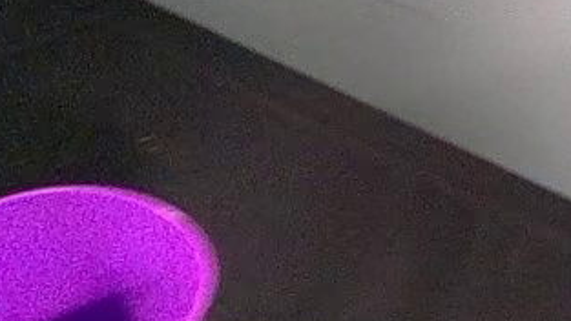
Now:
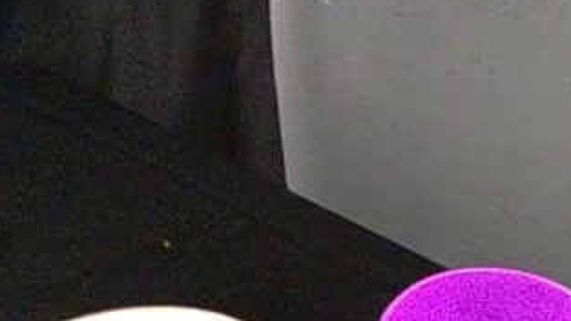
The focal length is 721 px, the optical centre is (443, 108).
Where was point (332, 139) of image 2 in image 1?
out of view
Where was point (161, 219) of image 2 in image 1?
out of view
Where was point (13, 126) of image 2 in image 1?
out of view
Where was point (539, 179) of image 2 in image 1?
out of view
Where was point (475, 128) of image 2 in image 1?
out of view
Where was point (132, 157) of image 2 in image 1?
out of view
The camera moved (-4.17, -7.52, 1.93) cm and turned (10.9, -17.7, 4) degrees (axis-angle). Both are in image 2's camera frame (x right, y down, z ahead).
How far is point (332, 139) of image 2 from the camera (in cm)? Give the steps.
Same point in image 1: out of view, so can't triangulate
Depth ~ 98.2 cm
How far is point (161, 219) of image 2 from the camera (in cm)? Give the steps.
Same point in image 1: out of view, so can't triangulate
Depth ~ 53.0 cm
